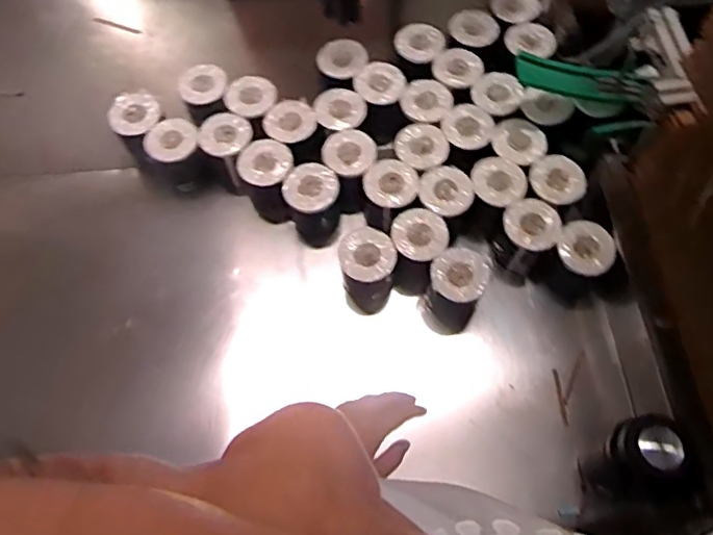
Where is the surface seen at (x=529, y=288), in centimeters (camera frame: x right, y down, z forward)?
(32.4, 4.0, 111.8)

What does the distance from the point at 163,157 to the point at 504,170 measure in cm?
60.6

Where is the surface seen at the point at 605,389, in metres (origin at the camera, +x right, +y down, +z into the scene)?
(0.419, 0.206, 1.004)

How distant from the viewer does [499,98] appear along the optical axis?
1.090m

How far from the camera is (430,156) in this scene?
1.054m

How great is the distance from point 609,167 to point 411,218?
33.6 cm

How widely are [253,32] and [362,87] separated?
403 mm

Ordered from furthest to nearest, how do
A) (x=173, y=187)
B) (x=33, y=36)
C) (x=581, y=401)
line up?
(x=33, y=36)
(x=173, y=187)
(x=581, y=401)

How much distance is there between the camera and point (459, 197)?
1.023 meters

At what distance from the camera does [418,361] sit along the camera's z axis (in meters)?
1.118

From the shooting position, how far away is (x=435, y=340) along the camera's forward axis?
43.62 inches

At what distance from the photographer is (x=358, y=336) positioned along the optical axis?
3.773 feet

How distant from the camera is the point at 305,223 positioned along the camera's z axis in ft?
3.624

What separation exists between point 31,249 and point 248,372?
516 millimetres

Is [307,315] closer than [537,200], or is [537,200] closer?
[537,200]

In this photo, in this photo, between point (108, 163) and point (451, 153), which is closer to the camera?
point (451, 153)

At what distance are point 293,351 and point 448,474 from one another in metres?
0.366

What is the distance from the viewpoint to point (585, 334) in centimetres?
105.2

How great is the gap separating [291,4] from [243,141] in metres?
0.457

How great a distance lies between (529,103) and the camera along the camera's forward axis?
3.556 ft

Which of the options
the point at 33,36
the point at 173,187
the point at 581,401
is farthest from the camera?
the point at 33,36

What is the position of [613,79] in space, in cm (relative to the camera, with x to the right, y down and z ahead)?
(44.1, -32.2, 102.1)

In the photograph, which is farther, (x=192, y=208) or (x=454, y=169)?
(x=192, y=208)
